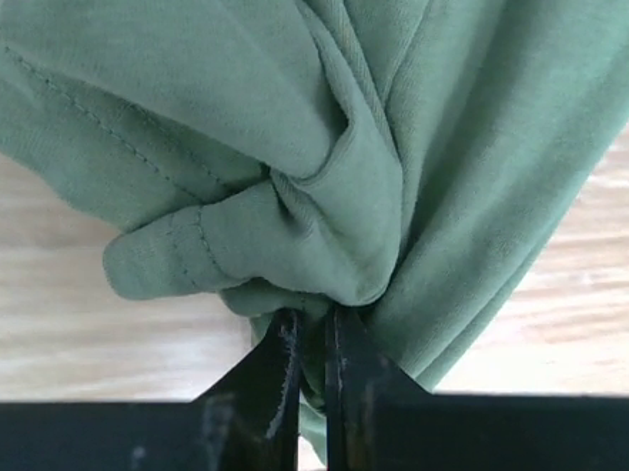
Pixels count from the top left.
Prompt: What's the along-axis gap between the gripper tips and the green cloth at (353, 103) (inches)?
Response: 0.6 inches

Prompt: Where is the green cloth left-right relative to the gripper fingers, and how far (inches)?
Response: 0.3 inches right

